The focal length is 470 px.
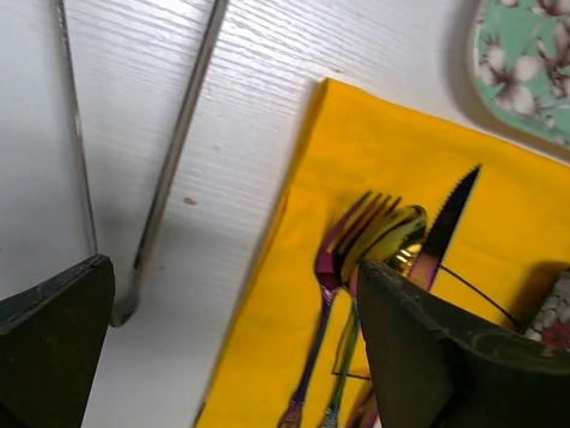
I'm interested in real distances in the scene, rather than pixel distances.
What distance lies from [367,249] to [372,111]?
7.1 centimetres

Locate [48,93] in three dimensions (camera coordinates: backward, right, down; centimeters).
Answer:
(-20.4, -10.7, -5.4)

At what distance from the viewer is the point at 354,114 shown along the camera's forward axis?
0.24 m

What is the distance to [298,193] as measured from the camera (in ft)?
0.80

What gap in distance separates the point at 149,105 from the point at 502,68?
19.4 centimetres

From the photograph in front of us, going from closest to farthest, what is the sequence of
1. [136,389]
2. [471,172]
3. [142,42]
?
[142,42], [136,389], [471,172]

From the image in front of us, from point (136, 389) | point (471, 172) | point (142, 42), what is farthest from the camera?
point (471, 172)

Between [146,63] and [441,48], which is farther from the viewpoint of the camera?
[441,48]

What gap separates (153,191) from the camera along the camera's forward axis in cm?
23.0

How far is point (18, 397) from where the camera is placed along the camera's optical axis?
8.7 cm

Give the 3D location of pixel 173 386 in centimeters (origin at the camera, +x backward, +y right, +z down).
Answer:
(-26.0, -6.3, 9.7)

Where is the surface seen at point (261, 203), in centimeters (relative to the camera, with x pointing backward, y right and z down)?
(-24.8, -1.3, -0.5)

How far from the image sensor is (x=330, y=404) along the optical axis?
293 mm

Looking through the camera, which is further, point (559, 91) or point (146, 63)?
point (559, 91)

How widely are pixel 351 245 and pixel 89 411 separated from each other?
17.0cm

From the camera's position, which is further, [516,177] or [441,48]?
[516,177]

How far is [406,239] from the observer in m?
0.24

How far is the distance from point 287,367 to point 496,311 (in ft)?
0.46

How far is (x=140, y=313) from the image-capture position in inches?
9.59

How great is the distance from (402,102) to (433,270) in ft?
0.34

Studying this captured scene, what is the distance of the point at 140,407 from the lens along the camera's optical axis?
0.26m

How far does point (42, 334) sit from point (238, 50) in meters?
0.17

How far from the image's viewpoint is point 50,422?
101 millimetres
